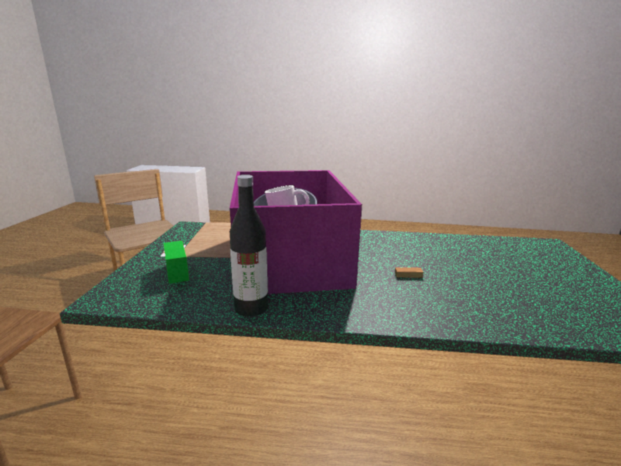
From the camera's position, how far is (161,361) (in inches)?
80.00

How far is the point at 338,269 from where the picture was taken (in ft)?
2.965

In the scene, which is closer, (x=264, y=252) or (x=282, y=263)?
(x=264, y=252)

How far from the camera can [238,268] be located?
0.772 m

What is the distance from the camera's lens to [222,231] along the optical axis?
1.297 meters

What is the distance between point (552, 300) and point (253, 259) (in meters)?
0.721

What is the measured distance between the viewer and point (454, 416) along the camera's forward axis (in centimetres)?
171.4

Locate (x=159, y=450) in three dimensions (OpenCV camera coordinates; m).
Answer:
(-0.624, 0.899, 1.530)

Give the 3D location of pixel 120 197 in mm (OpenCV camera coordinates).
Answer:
(-1335, -248, 2606)

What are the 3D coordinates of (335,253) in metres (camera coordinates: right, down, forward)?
(0.060, 0.049, 0.888)

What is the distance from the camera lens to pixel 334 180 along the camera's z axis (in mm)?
1107

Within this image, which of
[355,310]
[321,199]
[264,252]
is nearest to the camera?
[264,252]

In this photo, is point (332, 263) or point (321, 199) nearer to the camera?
point (332, 263)

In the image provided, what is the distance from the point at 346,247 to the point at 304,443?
1.104 metres

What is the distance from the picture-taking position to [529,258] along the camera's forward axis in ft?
3.678

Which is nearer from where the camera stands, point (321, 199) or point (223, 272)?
point (223, 272)

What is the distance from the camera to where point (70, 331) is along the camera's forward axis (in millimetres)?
2273

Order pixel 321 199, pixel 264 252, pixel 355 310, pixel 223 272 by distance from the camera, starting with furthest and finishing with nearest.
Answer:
pixel 321 199 → pixel 223 272 → pixel 355 310 → pixel 264 252

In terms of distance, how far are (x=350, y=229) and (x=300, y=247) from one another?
126mm

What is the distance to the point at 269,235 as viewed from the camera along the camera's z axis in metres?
0.847

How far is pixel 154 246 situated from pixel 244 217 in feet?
1.810

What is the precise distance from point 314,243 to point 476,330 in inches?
15.47

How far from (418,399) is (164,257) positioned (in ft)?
4.611
